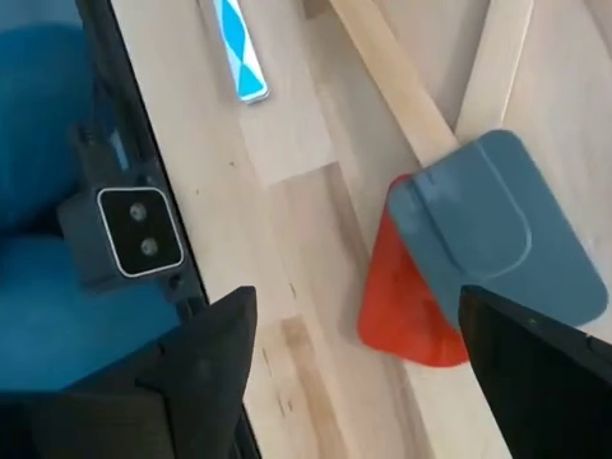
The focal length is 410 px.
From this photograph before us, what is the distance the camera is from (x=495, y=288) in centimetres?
16.7

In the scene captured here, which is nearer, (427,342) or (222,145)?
(427,342)

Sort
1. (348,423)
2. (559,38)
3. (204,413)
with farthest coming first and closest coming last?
1. (348,423)
2. (559,38)
3. (204,413)

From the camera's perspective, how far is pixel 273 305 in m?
0.223

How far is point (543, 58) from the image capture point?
6.83 inches

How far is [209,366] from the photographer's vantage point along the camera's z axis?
73 millimetres

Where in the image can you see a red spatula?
[404,314]

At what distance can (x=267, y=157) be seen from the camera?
0.217m

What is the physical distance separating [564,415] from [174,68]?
9.14 inches

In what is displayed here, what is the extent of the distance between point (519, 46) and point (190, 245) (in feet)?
0.625

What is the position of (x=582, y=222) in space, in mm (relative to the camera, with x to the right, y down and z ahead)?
(121, -3, 174)

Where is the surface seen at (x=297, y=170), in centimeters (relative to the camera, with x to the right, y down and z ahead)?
(-0.4, -3.0, 21.2)

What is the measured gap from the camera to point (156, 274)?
0.203 metres

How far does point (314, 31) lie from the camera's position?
0.203m

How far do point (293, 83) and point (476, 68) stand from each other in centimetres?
8.6

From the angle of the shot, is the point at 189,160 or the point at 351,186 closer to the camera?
the point at 351,186

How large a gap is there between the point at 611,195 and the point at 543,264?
1.79 inches

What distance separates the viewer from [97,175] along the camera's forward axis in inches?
7.93
